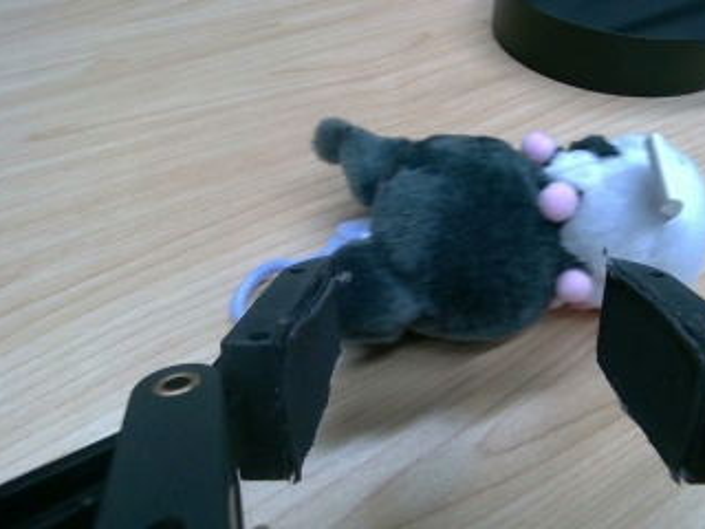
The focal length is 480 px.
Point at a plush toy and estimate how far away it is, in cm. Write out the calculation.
Location: (628, 197)
Endpoints: (557, 222), (704, 185)
Apparent size = √((704 − 557)² + (222 − 185)²) = 152 px
Real size ≈ 4.2 cm
Distance from the camera = focal length × real size ÷ apparent size = 480 × 4.2 ÷ 152 = 13.3 cm
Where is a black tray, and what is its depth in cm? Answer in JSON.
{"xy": [617, 47], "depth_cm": 23.2}
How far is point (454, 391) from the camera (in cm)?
14.5
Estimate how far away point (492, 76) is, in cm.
26.0
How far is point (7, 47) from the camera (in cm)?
27.5
